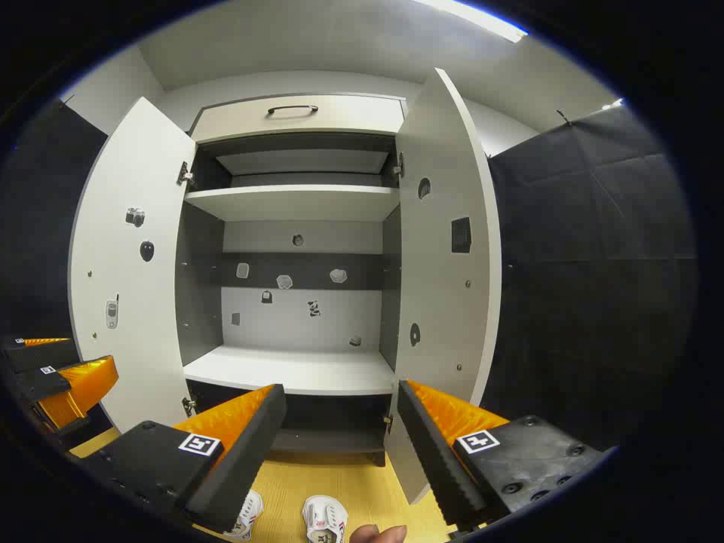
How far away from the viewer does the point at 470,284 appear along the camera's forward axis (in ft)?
0.680

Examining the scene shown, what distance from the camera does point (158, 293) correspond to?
31.3cm

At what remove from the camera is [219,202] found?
0.442 meters

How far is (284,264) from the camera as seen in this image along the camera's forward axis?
2.221ft

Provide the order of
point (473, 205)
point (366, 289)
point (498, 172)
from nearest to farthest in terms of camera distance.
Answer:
point (473, 205) → point (366, 289) → point (498, 172)

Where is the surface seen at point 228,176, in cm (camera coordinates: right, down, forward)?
(-39.3, -33.1, 59.5)

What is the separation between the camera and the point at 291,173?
67.2cm

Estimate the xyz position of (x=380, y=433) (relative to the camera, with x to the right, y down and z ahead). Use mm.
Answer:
(58, 444, 461)

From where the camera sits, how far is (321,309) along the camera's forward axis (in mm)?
689

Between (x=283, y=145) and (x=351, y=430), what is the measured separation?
0.789 m

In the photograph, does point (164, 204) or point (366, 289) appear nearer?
point (164, 204)

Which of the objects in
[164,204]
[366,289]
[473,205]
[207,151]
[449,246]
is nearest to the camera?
[473,205]

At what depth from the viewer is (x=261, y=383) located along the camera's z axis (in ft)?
1.307

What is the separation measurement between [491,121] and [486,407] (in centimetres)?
179.0

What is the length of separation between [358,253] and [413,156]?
15.97 inches

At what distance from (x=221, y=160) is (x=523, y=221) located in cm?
110.4

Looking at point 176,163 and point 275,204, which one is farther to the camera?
point 275,204

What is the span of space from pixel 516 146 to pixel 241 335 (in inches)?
55.88

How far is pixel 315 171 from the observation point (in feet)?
2.212

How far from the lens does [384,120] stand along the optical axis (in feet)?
1.376

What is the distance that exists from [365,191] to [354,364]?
0.450 meters

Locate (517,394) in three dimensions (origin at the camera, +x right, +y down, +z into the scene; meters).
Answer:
(0.648, 0.544, 0.698)

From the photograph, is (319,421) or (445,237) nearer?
(445,237)
